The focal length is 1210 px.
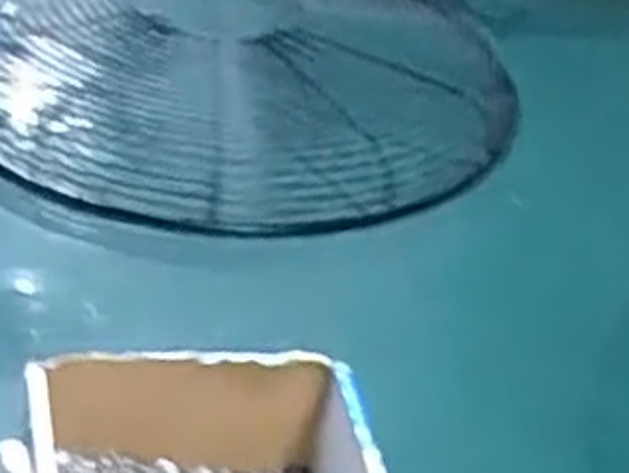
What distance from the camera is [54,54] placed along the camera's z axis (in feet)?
2.606

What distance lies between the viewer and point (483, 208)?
749 mm

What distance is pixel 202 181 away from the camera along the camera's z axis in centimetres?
70.1

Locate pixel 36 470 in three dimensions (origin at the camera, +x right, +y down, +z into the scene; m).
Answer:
(-0.108, 0.091, 0.463)

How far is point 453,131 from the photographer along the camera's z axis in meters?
0.778

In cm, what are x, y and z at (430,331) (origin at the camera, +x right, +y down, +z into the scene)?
(6.1, 5.1, 65.8)

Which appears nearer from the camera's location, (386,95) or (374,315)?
(374,315)

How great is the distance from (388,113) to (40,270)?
264 millimetres

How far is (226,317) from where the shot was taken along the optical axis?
25.62 inches

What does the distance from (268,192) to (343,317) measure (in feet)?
0.313

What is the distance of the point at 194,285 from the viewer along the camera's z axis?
2.175ft

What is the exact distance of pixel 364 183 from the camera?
2.401 ft

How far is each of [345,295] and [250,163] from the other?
11.0cm

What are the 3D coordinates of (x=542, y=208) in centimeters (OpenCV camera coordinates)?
(13.7, -1.7, 75.3)

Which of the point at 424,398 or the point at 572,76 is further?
the point at 572,76

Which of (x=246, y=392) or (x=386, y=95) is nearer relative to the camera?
(x=246, y=392)

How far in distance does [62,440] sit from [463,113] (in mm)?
386

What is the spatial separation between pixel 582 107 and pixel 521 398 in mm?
282

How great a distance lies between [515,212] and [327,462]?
0.289 m

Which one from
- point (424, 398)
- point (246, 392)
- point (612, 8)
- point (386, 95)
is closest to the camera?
point (246, 392)

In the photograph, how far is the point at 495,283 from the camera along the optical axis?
0.695 m

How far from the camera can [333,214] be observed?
2.348ft

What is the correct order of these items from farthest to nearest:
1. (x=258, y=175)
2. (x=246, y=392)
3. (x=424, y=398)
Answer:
1. (x=258, y=175)
2. (x=424, y=398)
3. (x=246, y=392)
